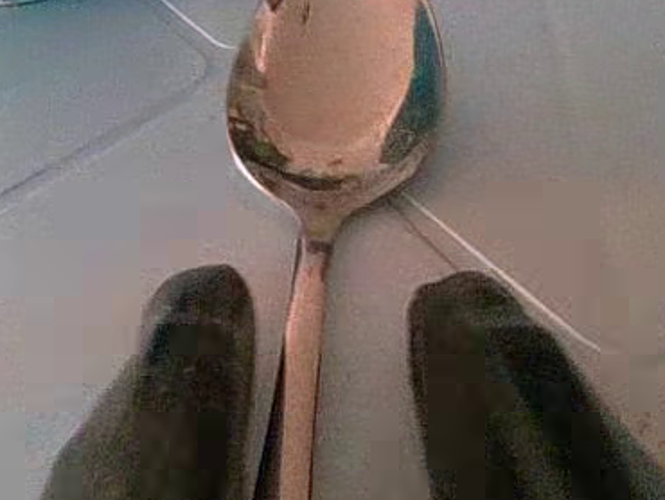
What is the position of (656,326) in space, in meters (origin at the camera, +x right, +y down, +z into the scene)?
(0.046, 0.011, 0.109)

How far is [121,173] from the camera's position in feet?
0.438

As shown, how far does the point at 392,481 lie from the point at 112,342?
4.6 cm

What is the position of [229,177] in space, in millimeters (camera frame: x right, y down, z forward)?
(-20, -13, 133)

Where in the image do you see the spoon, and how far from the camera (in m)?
(331,62), 0.137 m

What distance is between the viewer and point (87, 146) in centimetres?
13.9

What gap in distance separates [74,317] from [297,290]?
0.035 m

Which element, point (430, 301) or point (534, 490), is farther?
point (430, 301)

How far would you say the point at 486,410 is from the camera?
0.080m

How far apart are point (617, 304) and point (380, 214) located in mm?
41

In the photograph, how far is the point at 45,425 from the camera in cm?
9.7

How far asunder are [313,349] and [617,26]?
0.105 m

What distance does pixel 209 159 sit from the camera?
0.136m

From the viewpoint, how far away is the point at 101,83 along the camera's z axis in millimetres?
154

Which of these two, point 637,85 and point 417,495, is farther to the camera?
point 637,85

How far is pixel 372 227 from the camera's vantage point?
0.126 metres

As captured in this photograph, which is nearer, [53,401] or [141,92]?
[53,401]

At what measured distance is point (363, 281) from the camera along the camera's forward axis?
11.6cm
